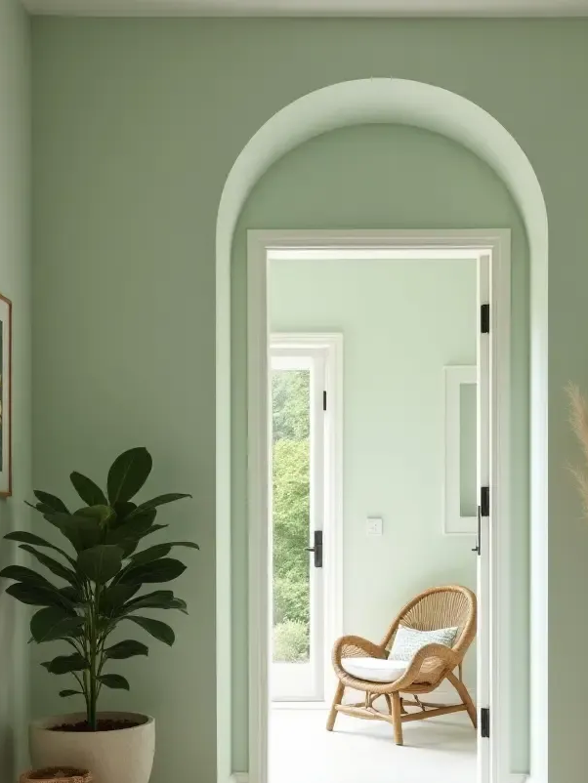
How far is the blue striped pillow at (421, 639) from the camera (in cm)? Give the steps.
Opposite edges: (391, 644), (453, 645)
True size ≈ 31.7 cm
Size in pixels = √((453 - 391)² + (645 - 644)²) = 62 px
Focal length ≈ 1100 px
Distance = focal length × true size / size in pixels = 1100 × 31.7 / 62 = 562.4 cm
